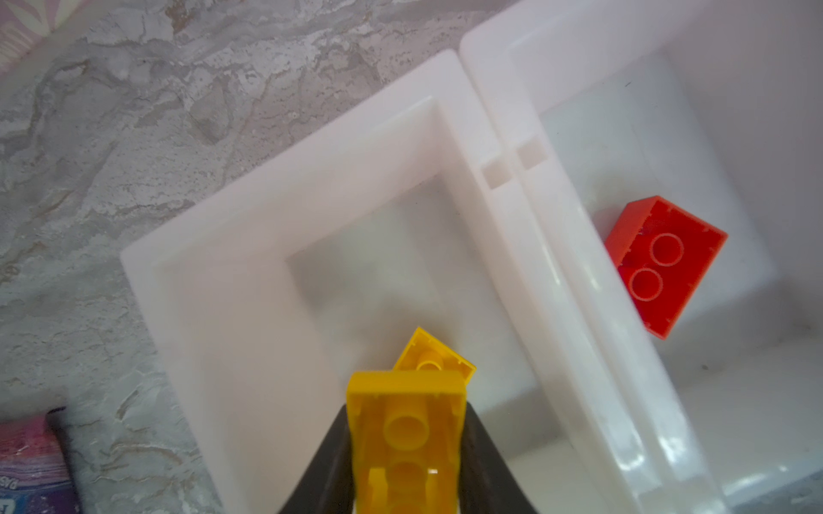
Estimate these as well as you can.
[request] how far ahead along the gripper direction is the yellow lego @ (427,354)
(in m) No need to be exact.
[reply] 0.04 meters
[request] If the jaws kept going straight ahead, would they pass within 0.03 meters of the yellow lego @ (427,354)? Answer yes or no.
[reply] yes
